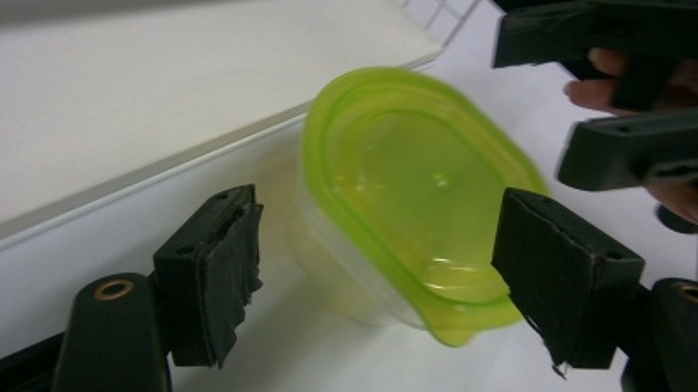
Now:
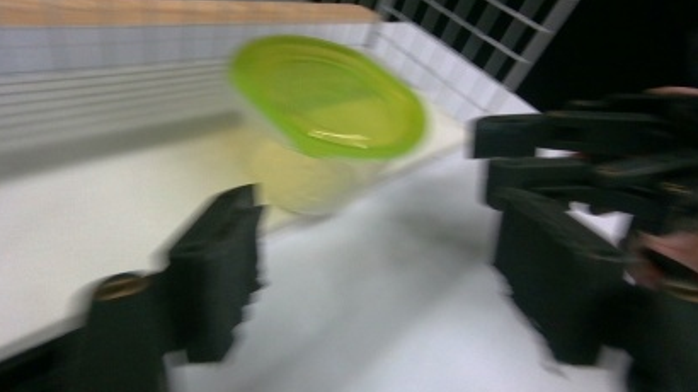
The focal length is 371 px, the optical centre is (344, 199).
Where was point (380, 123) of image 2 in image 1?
moved
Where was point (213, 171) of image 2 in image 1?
[72, 79]
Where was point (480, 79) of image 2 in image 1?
out of view
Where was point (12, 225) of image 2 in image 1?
out of view
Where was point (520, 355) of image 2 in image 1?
hidden
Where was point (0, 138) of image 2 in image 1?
out of view
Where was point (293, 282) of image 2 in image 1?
hidden
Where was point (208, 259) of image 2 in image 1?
on the gripper
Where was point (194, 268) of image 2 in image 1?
on the gripper
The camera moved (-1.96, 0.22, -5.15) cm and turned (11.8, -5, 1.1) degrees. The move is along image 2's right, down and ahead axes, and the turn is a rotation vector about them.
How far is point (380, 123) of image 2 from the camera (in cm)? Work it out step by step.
In image 1: it moved, so can't triangulate
Depth by eye ≈ 19.5 cm
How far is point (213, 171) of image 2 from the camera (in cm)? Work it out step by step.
In image 1: (72, 79)
Lens distortion: small
Without the rotation = (72, 79) rotated by (-11.8, 5, -1.1) degrees = (127, 168)
Parallax in x = 127 − 213 = -86 px
Pixels from centre = 127 − 344 = -217 px
Depth = (focal length × move right − pixels from centre × move ahead) ÷ parallax = (371 × (-1.96) − (-217) × (-5.15)) ÷ (-86) = (-727.16 − 1117.55) ÷ (-86) = -1844.71 ÷ (-86) = 21.5 cm
